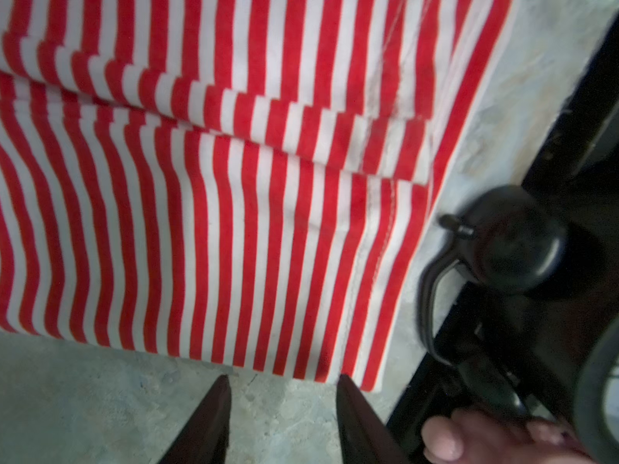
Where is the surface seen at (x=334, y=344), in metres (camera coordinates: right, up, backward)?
(0.010, -0.046, -0.116)

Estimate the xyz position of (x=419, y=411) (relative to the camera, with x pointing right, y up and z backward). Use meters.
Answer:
(0.057, -0.088, -0.142)

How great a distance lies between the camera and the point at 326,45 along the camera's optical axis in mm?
82

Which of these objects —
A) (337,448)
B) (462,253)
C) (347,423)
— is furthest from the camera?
(337,448)

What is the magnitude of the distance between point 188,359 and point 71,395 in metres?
0.065

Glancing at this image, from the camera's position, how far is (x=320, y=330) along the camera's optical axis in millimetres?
114

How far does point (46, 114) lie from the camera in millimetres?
77

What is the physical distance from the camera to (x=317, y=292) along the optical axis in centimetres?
10.8

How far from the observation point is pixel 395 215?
10.0cm

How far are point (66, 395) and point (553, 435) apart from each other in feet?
0.695

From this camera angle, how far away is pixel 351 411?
76 millimetres

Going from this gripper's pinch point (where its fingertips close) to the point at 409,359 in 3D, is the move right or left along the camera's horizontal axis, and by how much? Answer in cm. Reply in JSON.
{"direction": "right", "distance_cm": 5.8}

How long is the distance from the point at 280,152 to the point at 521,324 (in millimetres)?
107

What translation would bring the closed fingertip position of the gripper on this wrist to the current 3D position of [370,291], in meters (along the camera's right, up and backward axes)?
(0.035, 0.030, -0.018)

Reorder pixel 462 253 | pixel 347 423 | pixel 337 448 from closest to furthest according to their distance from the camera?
pixel 347 423 < pixel 462 253 < pixel 337 448

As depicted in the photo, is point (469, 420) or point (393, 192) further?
point (469, 420)

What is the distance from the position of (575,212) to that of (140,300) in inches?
6.35

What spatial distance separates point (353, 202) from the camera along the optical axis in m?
0.097

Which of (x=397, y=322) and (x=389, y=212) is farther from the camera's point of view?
(x=397, y=322)

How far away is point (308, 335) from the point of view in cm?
11.4

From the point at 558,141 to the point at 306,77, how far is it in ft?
0.304

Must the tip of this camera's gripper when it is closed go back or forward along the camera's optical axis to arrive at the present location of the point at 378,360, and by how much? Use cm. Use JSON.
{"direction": "forward", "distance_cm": 2.8}

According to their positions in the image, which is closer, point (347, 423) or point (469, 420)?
point (347, 423)

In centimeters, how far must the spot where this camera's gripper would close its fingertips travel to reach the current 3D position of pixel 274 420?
6.2

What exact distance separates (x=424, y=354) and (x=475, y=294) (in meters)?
0.036

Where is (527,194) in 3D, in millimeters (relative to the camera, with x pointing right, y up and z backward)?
(76, 12, -100)

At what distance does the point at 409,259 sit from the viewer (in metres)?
0.107
